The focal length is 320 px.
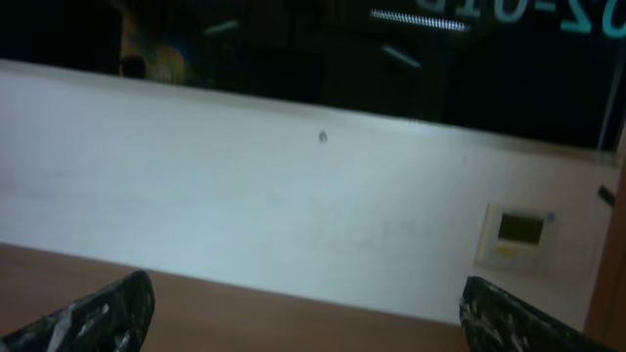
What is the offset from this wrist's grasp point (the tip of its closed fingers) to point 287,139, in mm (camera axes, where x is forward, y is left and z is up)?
(532, 45, 106)

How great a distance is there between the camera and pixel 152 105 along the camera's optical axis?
633mm

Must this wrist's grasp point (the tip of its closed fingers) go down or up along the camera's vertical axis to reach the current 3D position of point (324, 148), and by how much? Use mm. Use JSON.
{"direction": "up", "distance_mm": 88}

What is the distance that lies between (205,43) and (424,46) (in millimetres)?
449

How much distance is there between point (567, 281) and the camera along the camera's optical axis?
2.057 feet

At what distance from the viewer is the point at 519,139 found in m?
0.634

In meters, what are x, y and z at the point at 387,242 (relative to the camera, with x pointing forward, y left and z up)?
(0.640, -0.156, -0.134)

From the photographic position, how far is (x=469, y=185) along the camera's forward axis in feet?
2.030

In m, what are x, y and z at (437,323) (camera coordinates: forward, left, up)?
(0.641, -0.259, -0.300)

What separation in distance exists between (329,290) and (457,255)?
0.269 meters

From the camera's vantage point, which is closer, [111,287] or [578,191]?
[111,287]

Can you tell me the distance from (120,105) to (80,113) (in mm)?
88

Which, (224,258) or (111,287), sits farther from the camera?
(224,258)

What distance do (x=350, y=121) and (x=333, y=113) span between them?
1.50 inches

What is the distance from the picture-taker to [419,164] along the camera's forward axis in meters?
0.619

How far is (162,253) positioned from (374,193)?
0.458 m

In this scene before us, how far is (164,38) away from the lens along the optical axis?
0.657m

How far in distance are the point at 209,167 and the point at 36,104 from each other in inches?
15.00

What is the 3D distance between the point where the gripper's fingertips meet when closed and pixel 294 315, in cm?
54.4

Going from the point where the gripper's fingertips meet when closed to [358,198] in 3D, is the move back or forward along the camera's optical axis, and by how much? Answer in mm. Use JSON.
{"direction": "forward", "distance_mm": 538}

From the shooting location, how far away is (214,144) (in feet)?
2.083

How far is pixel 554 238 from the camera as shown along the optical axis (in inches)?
24.17

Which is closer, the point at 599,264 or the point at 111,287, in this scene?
the point at 111,287

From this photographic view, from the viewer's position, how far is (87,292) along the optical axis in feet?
1.807

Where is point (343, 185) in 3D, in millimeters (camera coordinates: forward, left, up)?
(631, -66, -20)
